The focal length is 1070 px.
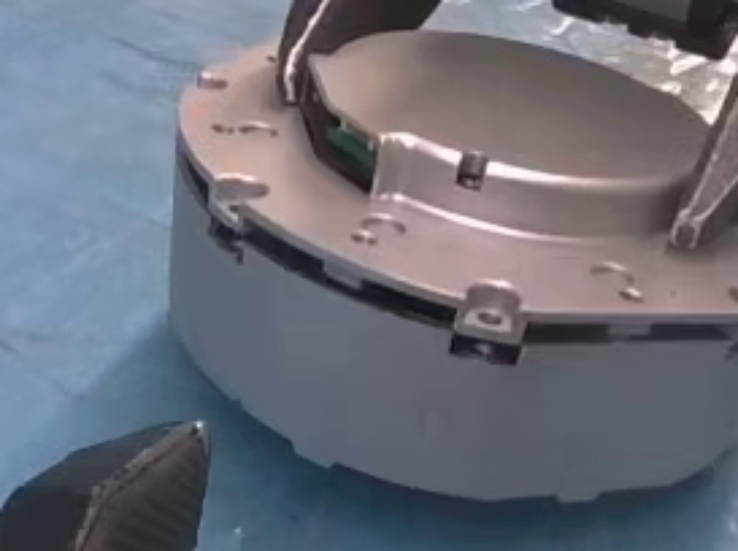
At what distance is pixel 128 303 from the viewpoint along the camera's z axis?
0.19m

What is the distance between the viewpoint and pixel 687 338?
0.425 ft

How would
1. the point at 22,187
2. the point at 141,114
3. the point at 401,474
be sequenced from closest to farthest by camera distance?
the point at 401,474
the point at 22,187
the point at 141,114

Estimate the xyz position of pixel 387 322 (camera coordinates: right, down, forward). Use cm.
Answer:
(0.3, 0.6, 12.8)

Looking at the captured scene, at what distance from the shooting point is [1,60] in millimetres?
268

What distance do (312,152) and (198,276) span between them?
0.077 ft

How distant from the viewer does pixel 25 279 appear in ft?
0.62

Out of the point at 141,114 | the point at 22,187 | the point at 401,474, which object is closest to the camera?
the point at 401,474

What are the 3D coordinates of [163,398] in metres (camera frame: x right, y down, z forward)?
(-0.031, 0.019, 0.166)

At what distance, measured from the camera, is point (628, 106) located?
166 mm

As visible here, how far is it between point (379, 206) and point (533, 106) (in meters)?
0.03

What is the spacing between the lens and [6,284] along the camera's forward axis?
0.19 meters

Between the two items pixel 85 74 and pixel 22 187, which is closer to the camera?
pixel 22 187

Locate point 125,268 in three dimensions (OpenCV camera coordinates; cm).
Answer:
(-4.3, -0.1, 19.5)

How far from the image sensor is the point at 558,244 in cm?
13.8

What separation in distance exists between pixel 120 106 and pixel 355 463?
0.14 metres

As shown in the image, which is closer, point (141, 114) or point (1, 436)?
point (1, 436)

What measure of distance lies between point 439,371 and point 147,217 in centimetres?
10.0

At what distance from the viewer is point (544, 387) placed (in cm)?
12.9

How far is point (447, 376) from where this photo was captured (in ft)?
0.42

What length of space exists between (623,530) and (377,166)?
6.3 cm
